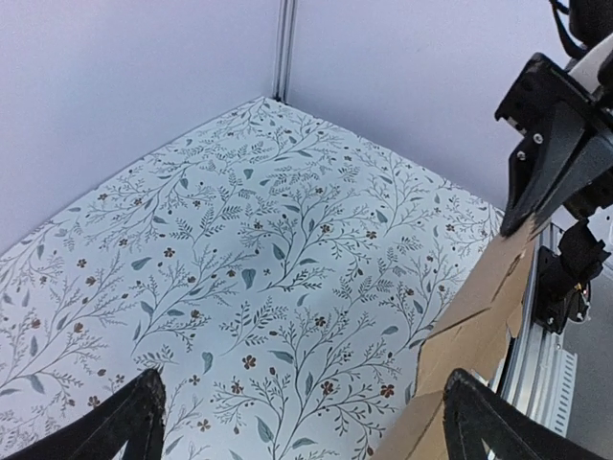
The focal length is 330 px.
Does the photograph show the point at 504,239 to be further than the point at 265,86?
No

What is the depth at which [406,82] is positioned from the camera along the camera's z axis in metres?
0.646

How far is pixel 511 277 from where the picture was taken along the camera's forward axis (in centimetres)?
12.5

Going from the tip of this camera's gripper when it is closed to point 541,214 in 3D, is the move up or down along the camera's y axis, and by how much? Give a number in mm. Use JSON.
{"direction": "up", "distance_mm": 58}

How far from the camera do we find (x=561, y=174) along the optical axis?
129 mm

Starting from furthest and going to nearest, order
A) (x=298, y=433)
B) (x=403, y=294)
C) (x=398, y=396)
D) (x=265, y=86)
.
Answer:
(x=265, y=86), (x=403, y=294), (x=398, y=396), (x=298, y=433)

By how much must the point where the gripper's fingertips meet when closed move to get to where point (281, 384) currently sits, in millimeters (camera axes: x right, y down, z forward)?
(-26, 131, 252)

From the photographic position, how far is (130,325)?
1.193 ft

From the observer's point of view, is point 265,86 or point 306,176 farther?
point 265,86

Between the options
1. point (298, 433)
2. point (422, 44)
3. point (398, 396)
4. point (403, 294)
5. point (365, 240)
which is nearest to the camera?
point (298, 433)

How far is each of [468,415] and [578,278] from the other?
528 millimetres

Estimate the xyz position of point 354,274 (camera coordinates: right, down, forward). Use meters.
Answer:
(0.074, 0.071, 0.464)

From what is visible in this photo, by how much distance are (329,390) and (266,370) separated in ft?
0.250

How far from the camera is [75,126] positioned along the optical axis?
1.419 ft

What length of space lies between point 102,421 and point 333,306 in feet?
1.245

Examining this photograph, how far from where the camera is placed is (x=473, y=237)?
549 mm

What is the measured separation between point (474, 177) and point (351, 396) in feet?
1.823

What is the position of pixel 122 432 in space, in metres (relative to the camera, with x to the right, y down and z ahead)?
(-0.050, 0.058, 0.068)

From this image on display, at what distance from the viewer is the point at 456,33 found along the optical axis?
0.518 meters

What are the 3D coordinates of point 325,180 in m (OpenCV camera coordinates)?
(0.040, -0.082, 0.602)

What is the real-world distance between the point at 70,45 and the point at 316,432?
2.021 ft

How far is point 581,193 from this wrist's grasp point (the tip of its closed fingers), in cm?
20.6

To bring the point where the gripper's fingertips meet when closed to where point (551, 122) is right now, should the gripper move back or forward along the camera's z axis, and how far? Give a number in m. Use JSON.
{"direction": "forward", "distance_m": 0.042}

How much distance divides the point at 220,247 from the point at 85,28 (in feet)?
1.335

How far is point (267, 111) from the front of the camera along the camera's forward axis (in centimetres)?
76.3

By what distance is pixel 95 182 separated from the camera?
1.716 feet
